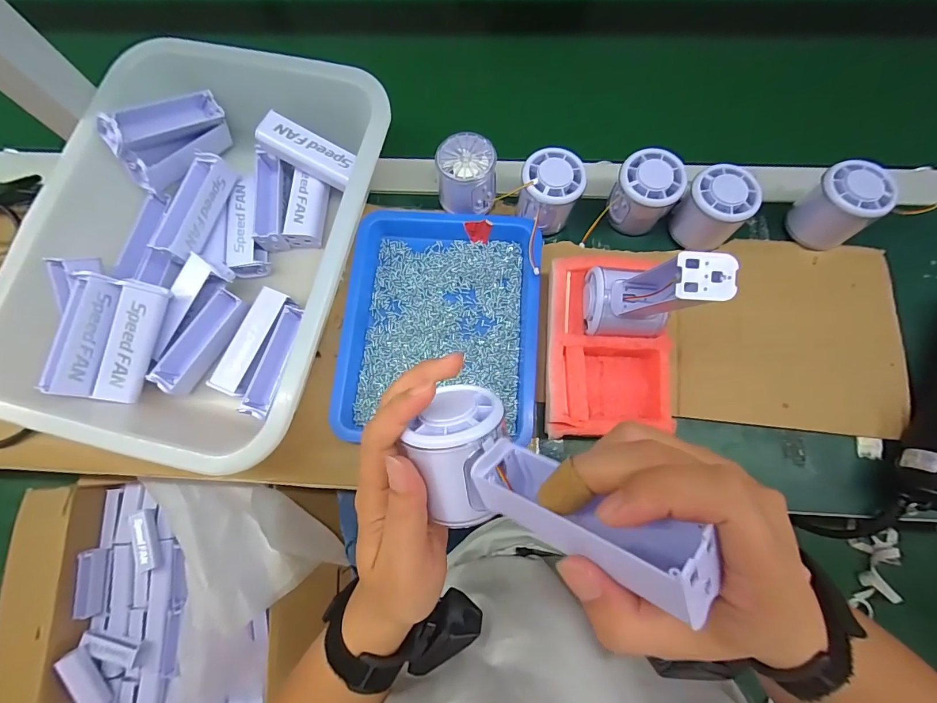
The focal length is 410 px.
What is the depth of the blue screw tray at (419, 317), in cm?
37.6
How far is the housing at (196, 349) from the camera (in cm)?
37.6
